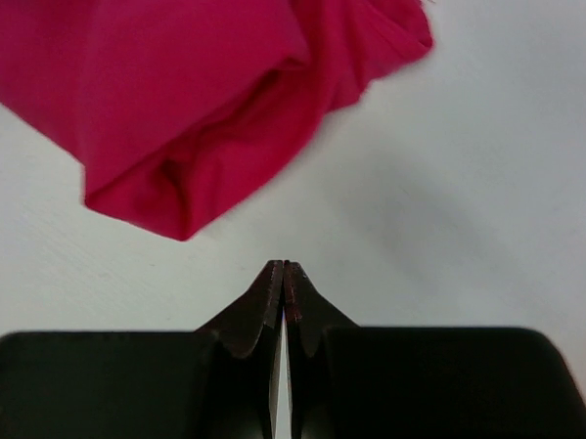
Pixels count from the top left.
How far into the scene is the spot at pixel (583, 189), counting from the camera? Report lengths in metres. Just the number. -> 0.254
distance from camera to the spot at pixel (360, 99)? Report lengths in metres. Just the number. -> 0.233
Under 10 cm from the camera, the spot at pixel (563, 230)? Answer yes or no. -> No.
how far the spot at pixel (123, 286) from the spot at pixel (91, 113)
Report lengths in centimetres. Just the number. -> 14.2
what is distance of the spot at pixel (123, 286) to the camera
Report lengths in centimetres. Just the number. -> 27.1
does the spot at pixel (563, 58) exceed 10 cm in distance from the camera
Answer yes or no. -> Yes.
